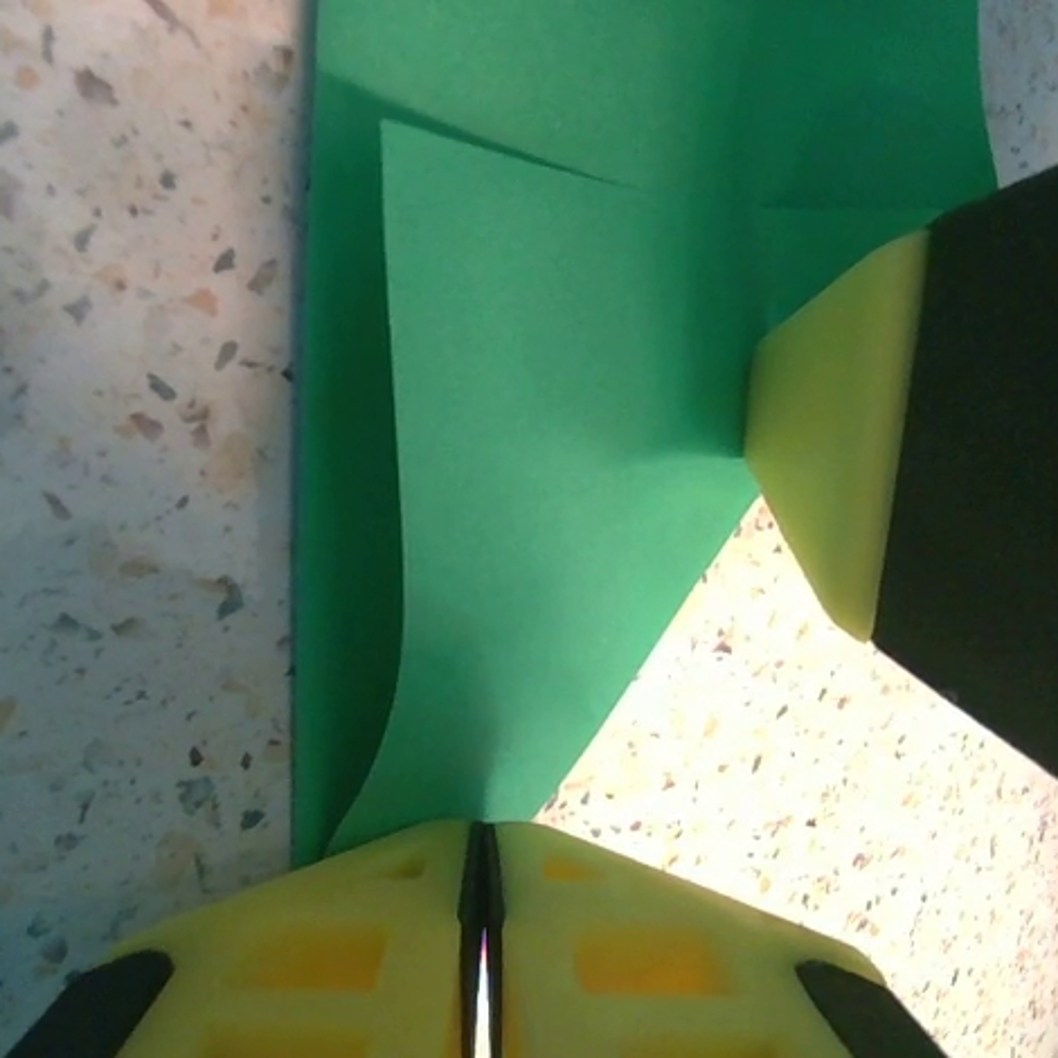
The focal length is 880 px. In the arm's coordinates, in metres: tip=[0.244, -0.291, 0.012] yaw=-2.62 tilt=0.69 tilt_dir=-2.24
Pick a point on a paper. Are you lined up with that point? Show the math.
Paper: pixel (527, 428)
Going straight down, the gripper lands at: (460, 844)
Error right in the picture ≈ 0.008 m
Error up in the picture ≈ 0.045 m
Picture right, in the arm's axes = (cos(yaw), sin(yaw)) = (cos(-2.62), sin(-2.62)) = (-0.867, -0.498)
Picture up, in the arm's axes = (-sin(yaw), cos(yaw)) = (0.498, -0.867)
Move = error right · picture right + error up · picture up = 0.008 · (-0.867, -0.498) + 0.045 · (0.498, -0.867) = (0.015, -0.043) m
Goal = tip + move = (0.244, -0.291) + (0.015, -0.043) = (0.259, -0.334) m
Distance to move = √(0.015² + (-0.043)²) = 0.046 m
Lined up (within 0.02 m)? 0.046 ≥ 0.02, so no
